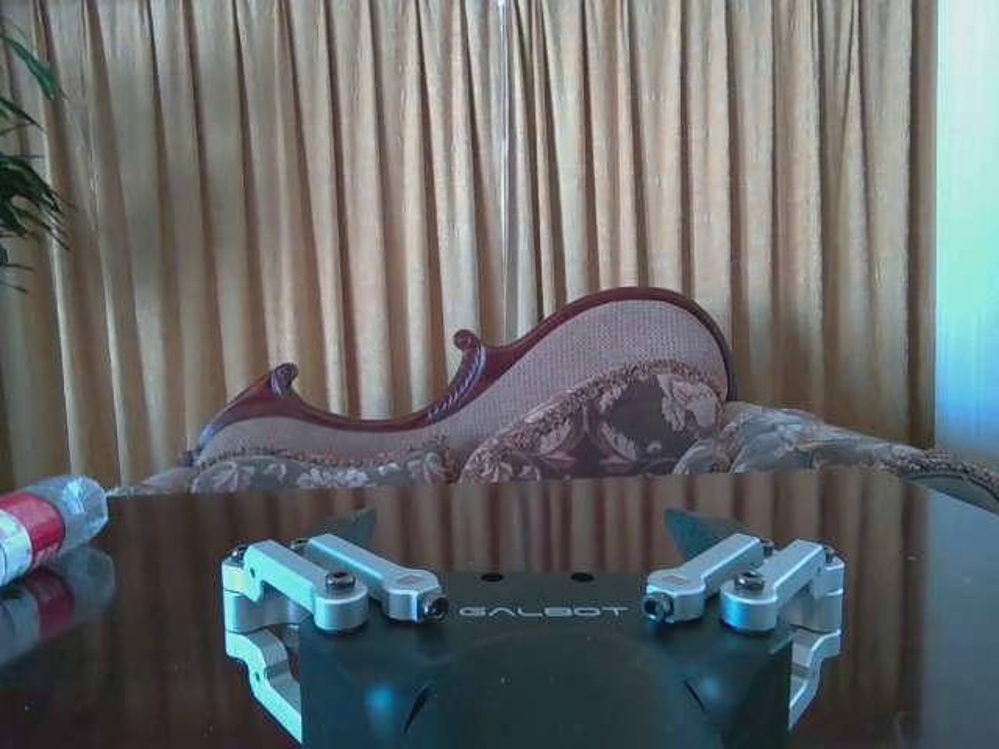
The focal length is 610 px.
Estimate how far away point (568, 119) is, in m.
2.347
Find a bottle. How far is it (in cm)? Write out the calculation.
Position in the image: (56, 514)
Edge pixels: (26, 487), (60, 554)
Apparent size = √((60 - 26)² + (554 - 487)²) = 75 px
Real size ≈ 6.1 cm
Distance from the camera = focal length · real size / apparent size = 610 · 6.1 / 75 = 49.6 cm
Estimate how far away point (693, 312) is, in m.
1.833
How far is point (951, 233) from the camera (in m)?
1.903
